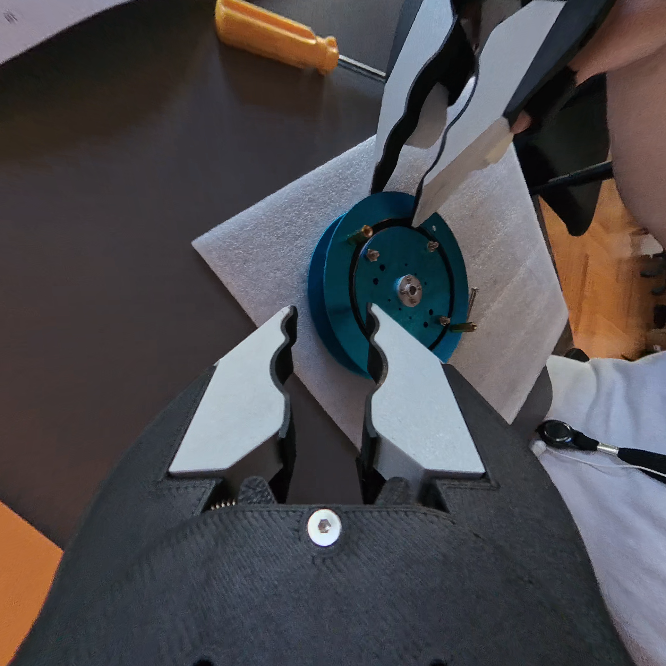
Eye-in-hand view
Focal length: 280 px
**Question:** Estimate the camera's range to the blue wheel located at column 392, row 284. [centimetres]
**Answer:** about 17.1 cm

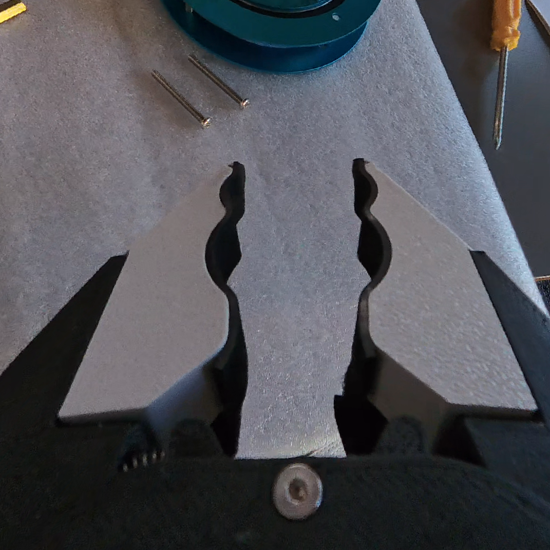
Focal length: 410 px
**Question:** Estimate the camera's range to the spot at column 119, row 136. [centimetres]
**Answer:** about 18.1 cm

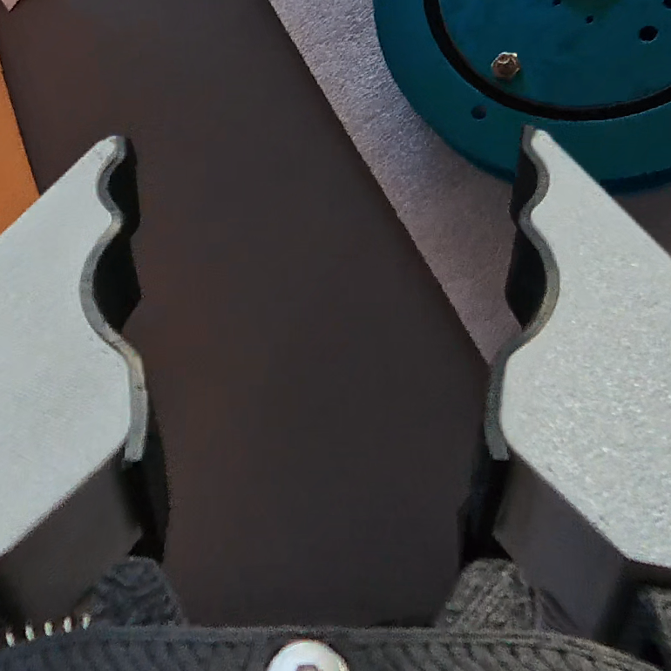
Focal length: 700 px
**Question:** Estimate the camera's range to the spot at column 230, row 374. [centimetres]
**Answer:** about 24.0 cm

